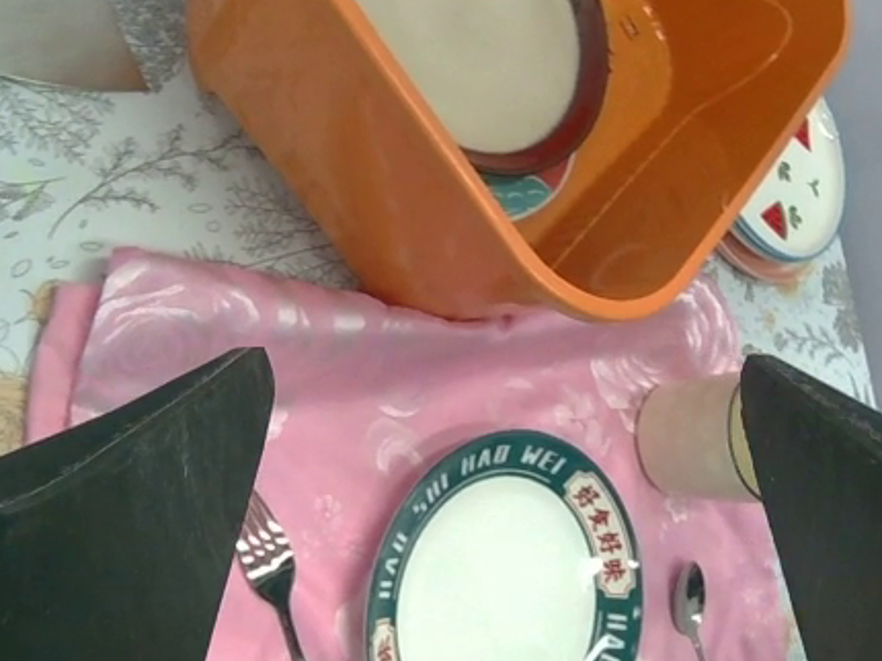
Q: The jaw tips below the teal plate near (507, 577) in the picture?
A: no
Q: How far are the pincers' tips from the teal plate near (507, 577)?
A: 36.4 cm
